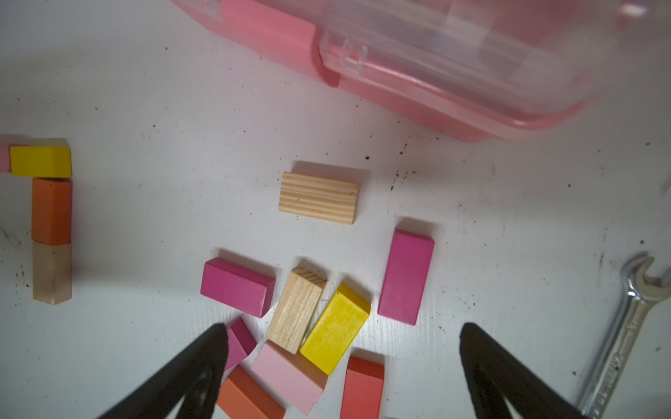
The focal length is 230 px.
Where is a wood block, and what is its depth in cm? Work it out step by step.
Location: (313, 197)
Edges: (280, 192), (356, 204)
Span in the image = sqrt((356 - 280)^2 + (204 - 192)^2) = 77 px
Real span ≈ 6.0 cm
Distance from the camera = focal length * real span / span in the image = 230 * 6.0 / 77 = 17.9 cm
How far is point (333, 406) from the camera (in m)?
0.205
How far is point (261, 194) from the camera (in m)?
0.202
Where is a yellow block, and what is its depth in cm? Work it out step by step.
Location: (343, 317)
Edges: (314, 364), (357, 295)
Span in the image = sqrt((357 - 314)^2 + (364 - 295)^2) = 81 px
Real span ≈ 6.4 cm
Distance from the camera = focal length * real span / span in the image = 230 * 6.4 / 81 = 18.2 cm
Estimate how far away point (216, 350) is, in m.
0.089
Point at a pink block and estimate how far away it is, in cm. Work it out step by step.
Location: (411, 250)
Edges: (395, 319), (415, 234)
Span in the image = sqrt((415 - 395)^2 + (319 - 234)^2) = 87 px
Real span ≈ 6.2 cm
Distance from the camera = focal length * real span / span in the image = 230 * 6.2 / 87 = 16.4 cm
